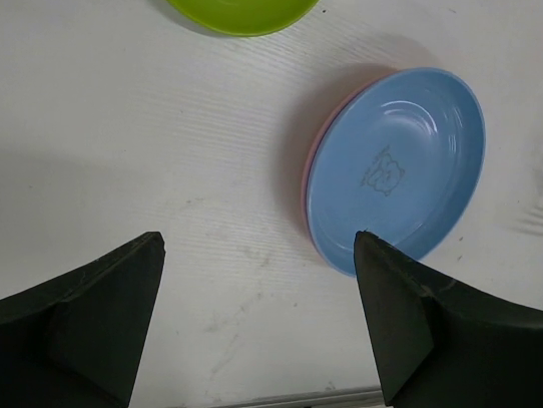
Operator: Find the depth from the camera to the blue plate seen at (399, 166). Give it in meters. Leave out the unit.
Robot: 0.371
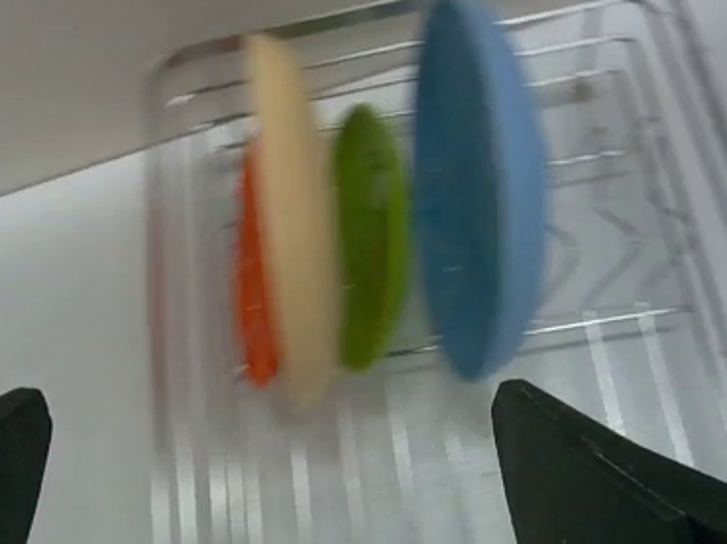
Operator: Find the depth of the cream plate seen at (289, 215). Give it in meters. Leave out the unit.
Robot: 0.314
